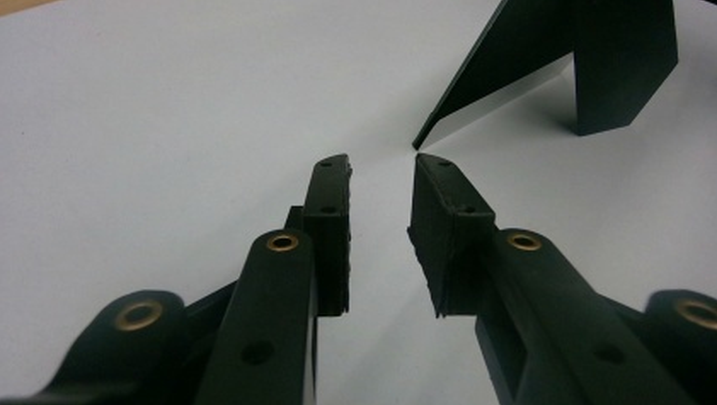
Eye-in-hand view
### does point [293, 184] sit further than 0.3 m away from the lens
no

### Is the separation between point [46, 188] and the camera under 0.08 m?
no

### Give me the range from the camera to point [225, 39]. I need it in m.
0.256 m.

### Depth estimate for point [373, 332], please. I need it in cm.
15.1 cm, roughly.

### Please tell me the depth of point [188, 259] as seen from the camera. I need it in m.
Its depth is about 0.160 m.

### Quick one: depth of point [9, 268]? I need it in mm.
The camera is 148 mm from point [9, 268].

